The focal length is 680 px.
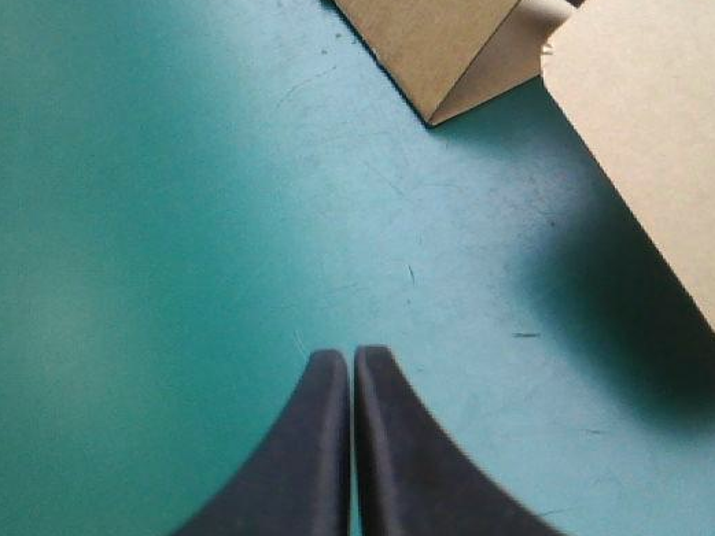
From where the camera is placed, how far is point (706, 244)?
0.193 meters

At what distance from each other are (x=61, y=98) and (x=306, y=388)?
32.1 cm

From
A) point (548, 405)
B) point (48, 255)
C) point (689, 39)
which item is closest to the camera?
point (689, 39)

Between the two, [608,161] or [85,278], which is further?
[85,278]

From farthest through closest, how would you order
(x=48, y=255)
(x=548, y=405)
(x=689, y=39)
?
(x=48, y=255) > (x=548, y=405) > (x=689, y=39)

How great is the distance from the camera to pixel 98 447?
27.1 centimetres

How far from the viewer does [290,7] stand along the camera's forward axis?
1.224 ft

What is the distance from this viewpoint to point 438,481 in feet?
0.255

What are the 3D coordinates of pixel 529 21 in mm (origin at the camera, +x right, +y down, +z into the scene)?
(88, -127, 345)

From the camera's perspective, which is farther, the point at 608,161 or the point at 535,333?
the point at 535,333

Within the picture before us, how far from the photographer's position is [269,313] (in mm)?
289

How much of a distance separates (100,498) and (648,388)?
20.7 centimetres

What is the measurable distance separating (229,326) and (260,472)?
0.695ft

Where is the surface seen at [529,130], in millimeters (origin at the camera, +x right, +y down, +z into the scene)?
(80, -64, 315)

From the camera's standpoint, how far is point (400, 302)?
0.931ft

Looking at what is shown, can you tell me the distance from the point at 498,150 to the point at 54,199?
216mm

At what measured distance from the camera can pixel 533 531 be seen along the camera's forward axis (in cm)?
6.8

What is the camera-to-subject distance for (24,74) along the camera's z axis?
37.4 cm

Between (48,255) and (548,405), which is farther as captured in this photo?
(48,255)

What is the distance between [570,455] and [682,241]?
3.64 inches

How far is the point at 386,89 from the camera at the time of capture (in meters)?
0.337

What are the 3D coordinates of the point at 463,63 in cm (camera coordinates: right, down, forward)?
(4.7, -9.0, 29.6)

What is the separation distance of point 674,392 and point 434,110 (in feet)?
0.511
